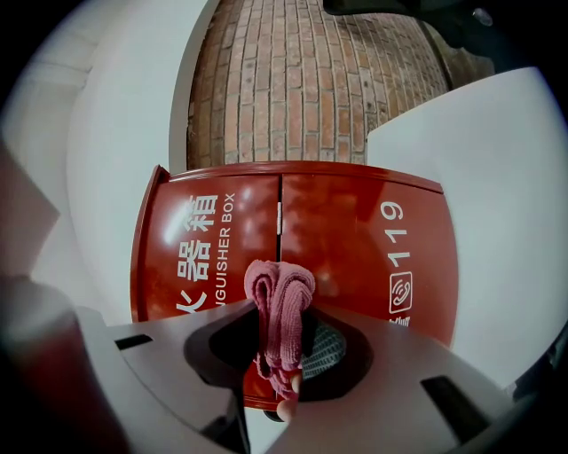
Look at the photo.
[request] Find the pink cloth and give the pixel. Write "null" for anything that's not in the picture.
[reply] (x=280, y=306)
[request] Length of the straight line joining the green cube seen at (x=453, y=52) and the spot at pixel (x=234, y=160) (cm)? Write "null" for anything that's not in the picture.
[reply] null
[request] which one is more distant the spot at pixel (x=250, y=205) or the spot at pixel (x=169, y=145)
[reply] The spot at pixel (x=169, y=145)
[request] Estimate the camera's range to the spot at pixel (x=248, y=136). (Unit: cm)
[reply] About 42.1 cm
